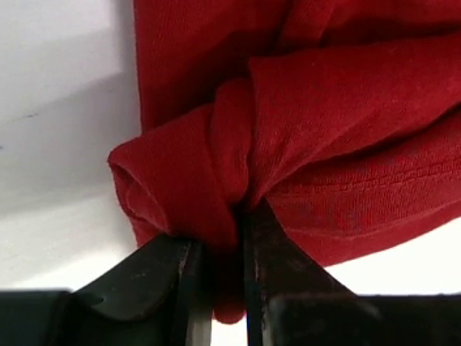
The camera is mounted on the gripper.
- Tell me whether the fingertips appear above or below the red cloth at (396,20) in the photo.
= below
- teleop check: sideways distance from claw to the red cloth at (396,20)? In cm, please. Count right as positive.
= 4.3
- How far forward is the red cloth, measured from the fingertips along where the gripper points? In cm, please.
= 2.5
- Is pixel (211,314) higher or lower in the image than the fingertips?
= lower
